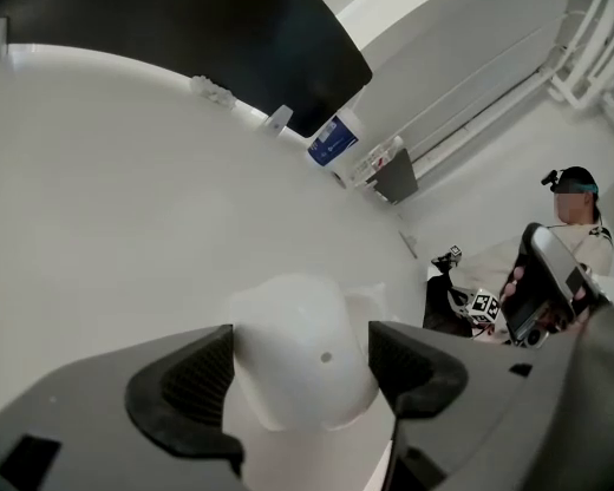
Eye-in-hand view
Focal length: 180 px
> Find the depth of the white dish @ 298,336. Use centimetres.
approx. 7.3 centimetres
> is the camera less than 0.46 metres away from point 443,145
no
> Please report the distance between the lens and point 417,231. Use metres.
approx. 1.544 metres
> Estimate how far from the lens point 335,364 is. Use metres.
approx. 0.070 metres
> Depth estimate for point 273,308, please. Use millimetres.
approx. 83 millimetres
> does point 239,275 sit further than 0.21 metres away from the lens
no
